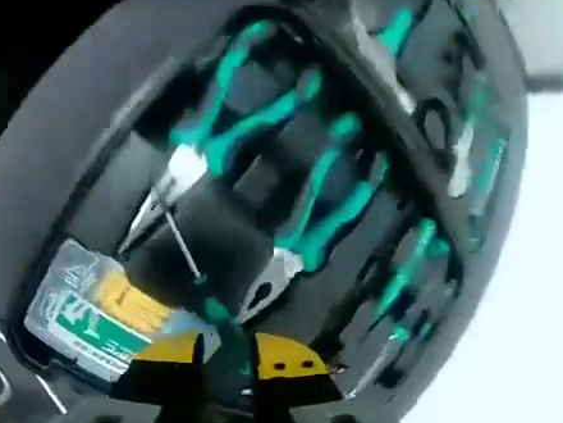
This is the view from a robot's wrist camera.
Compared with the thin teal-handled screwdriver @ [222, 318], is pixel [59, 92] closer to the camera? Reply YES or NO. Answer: YES
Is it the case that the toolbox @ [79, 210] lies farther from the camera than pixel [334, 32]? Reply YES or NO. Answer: NO
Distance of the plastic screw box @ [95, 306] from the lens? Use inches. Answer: 4.5
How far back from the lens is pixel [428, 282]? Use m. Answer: 0.245
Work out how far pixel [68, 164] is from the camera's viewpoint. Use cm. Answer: 10.5
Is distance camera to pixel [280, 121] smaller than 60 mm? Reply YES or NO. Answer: NO
